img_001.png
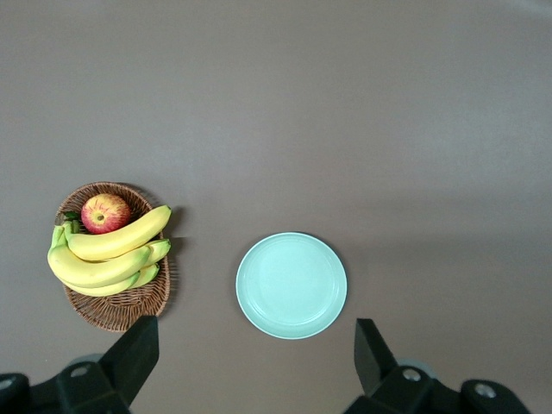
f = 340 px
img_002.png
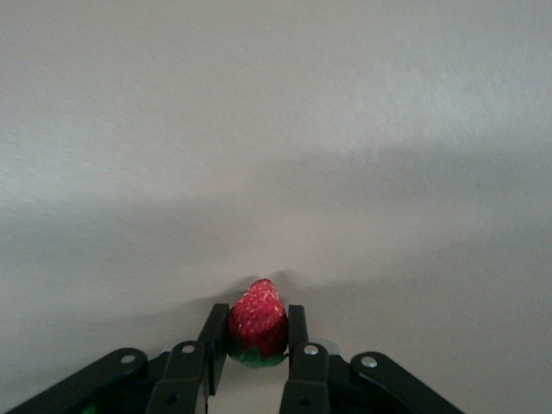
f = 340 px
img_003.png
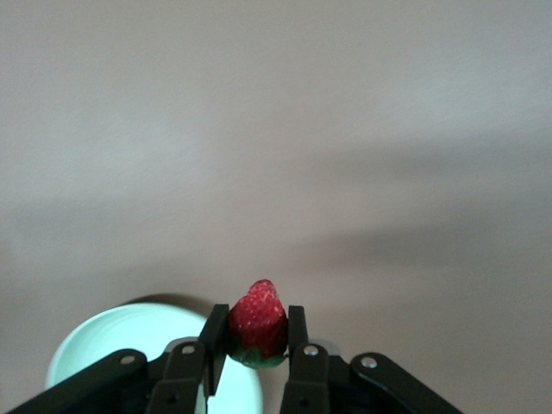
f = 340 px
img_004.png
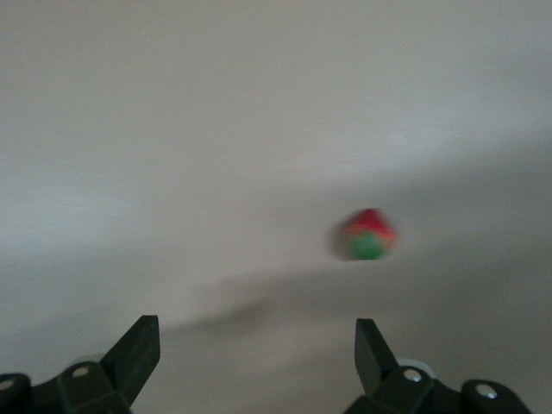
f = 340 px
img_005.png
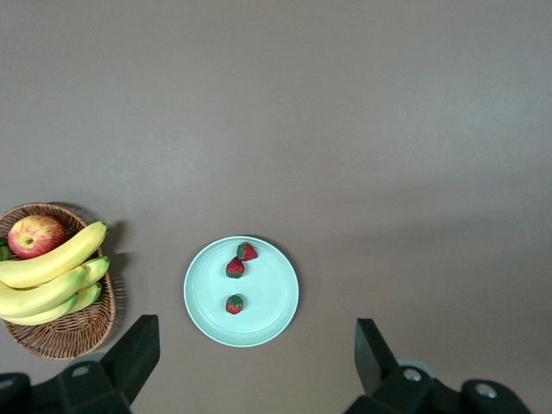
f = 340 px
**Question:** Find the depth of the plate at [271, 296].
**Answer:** 59.4 cm

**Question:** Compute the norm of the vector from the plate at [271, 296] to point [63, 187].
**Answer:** 41.4 cm

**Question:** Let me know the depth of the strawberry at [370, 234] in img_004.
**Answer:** 22.3 cm

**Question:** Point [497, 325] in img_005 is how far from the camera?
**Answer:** 60.4 cm

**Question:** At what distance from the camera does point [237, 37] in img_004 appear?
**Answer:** 23.0 cm

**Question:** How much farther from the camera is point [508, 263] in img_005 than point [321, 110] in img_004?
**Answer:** 35.3 cm

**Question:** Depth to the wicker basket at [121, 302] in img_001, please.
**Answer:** 63.8 cm

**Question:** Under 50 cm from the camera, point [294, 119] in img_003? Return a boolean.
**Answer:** true

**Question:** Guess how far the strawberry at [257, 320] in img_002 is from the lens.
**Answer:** 14.1 cm

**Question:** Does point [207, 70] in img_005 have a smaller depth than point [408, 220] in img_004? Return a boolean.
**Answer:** false

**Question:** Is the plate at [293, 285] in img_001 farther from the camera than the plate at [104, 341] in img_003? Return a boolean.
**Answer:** true

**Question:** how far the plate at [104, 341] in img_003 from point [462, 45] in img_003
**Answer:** 41.8 cm

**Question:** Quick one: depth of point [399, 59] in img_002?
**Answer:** 16.3 cm

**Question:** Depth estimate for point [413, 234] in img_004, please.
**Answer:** 24.9 cm

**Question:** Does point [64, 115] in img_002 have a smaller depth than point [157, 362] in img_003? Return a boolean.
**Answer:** false

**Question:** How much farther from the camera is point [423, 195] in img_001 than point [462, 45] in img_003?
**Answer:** 31.6 cm

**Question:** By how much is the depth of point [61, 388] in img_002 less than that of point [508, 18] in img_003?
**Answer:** 17.5 cm

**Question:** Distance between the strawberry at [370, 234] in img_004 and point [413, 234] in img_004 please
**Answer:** 4.7 cm

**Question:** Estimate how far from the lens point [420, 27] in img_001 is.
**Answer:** 55.8 cm

